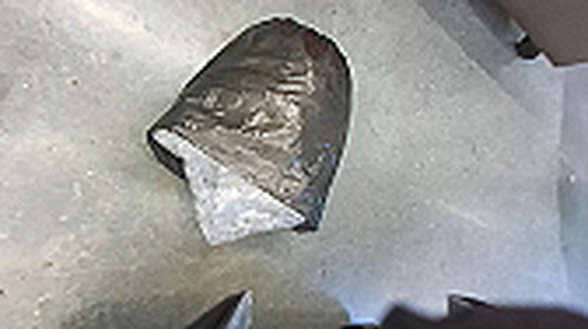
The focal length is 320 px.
> Find the true width of the grey-brown trash bag. I need it in inches.
It measures about 12.7 inches.
> What's the distance to the grey-brown trash bag from the camera position? I need it in inches.
Estimated at 18.5 inches.
